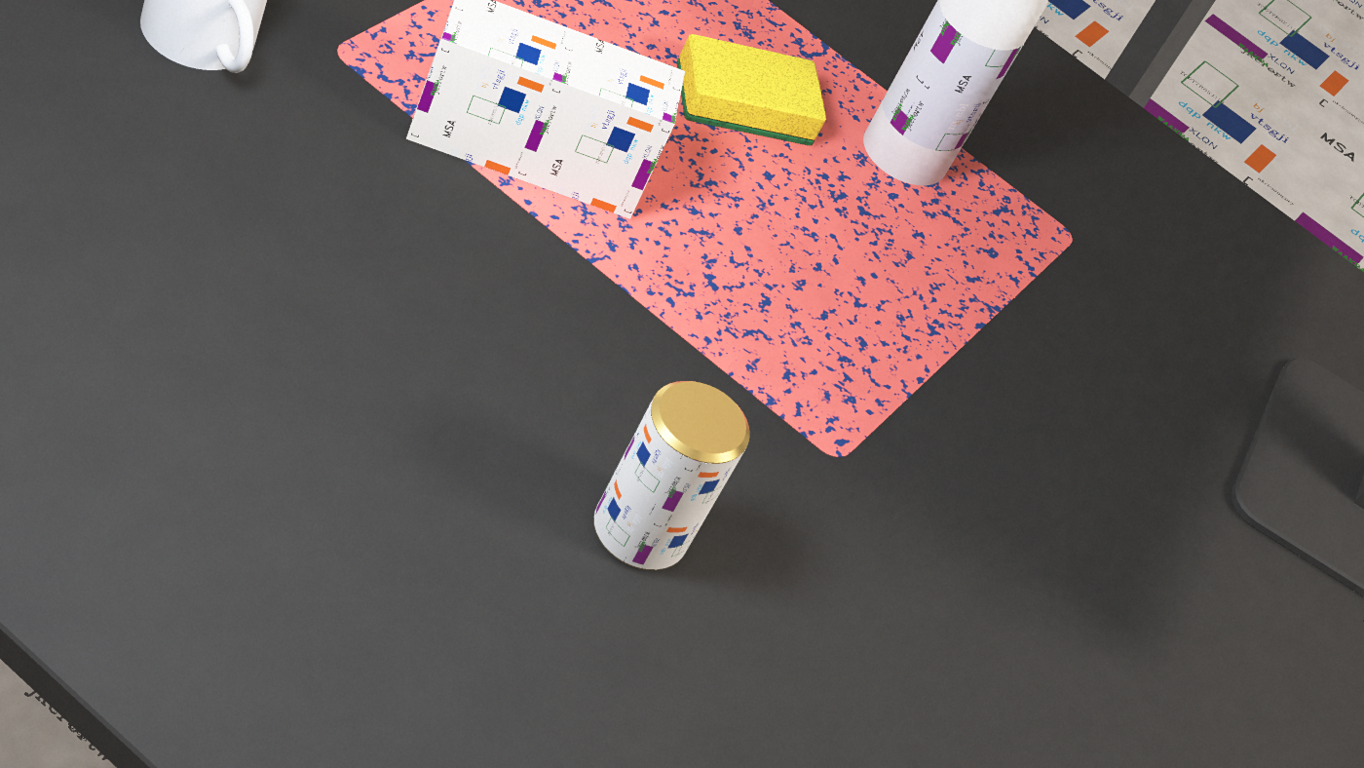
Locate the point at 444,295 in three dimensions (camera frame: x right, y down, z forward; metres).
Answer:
(-0.166, -0.062, 1.530)

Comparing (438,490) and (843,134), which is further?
(843,134)

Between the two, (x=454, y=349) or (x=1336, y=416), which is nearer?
(x=454, y=349)

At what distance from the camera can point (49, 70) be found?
153.9 centimetres

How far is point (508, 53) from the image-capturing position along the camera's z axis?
1.566m

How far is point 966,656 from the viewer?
1.478m

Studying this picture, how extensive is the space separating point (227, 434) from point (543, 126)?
14.15 inches

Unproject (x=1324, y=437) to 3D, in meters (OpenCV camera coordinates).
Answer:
(0.517, 0.043, 1.756)

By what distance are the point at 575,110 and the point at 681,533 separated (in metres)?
0.354

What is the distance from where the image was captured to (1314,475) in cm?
172.0

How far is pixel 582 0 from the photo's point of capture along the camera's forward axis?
5.933 feet

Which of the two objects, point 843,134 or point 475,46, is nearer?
point 475,46

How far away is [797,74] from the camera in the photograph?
1790 mm

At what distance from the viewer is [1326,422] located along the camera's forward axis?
1.770 meters

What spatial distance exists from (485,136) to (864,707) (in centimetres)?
51.0

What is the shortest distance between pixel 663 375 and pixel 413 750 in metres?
0.382

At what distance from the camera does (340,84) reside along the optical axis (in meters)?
1.637
